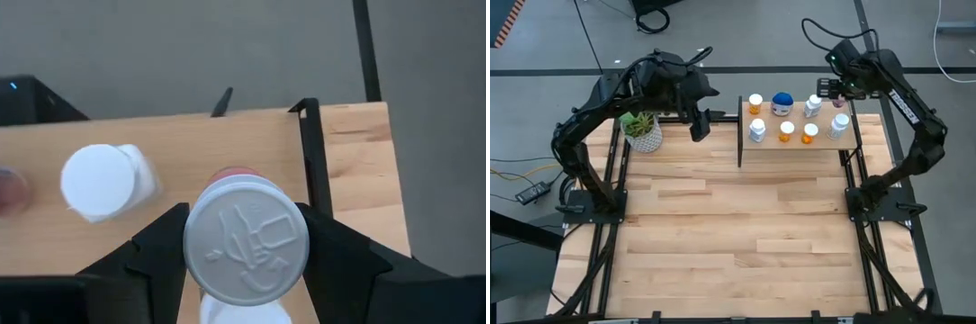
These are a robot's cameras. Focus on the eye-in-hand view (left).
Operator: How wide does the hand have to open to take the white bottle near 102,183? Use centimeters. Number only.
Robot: 5
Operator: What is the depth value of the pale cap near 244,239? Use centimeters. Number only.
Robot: 9
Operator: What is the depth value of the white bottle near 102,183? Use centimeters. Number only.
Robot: 16
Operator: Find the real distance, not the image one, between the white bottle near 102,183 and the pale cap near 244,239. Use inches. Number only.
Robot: 4
